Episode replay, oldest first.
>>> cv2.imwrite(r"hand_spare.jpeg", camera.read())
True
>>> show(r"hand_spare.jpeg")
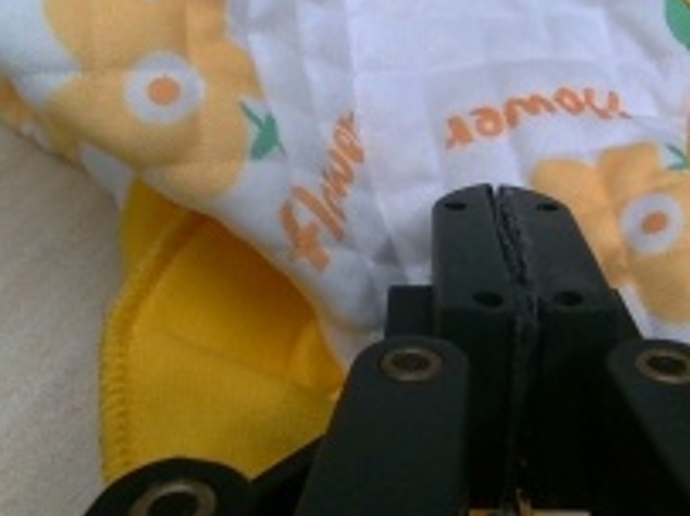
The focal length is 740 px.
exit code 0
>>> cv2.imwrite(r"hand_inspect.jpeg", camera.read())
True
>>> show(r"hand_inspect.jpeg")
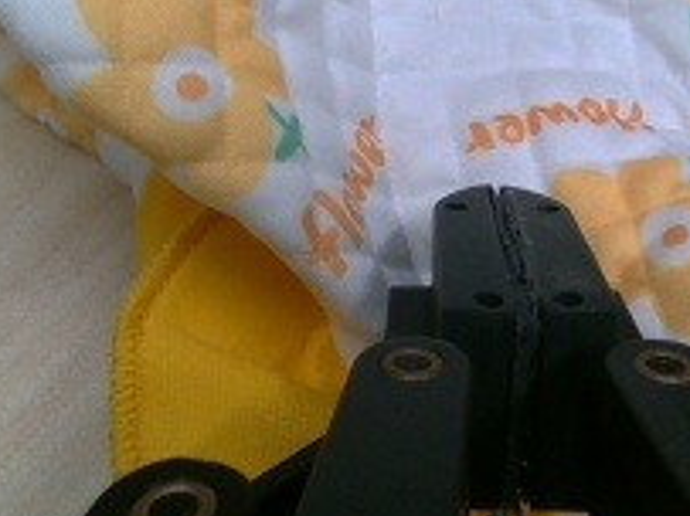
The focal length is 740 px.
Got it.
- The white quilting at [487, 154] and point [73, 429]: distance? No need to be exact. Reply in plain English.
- Close to 7 centimetres.
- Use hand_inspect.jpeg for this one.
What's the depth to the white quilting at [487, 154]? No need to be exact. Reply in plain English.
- The depth is 10 centimetres.
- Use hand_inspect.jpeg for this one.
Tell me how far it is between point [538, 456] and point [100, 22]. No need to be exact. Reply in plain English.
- About 7 centimetres, straight-line.
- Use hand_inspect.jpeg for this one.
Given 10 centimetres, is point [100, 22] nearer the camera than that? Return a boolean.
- True
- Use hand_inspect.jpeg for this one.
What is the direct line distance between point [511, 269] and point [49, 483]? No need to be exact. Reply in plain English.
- Looks like 7 centimetres.
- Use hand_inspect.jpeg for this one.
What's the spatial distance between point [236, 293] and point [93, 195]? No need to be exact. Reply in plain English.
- Just about 4 centimetres.
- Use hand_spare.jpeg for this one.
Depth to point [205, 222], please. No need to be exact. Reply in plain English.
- I'd estimate 10 centimetres.
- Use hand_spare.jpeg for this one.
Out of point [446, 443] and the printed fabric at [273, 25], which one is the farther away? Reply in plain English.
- The printed fabric at [273, 25] lies farther out.
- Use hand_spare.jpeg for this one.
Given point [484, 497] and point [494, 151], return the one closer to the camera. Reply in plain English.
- Point [484, 497] is nearer the lens.
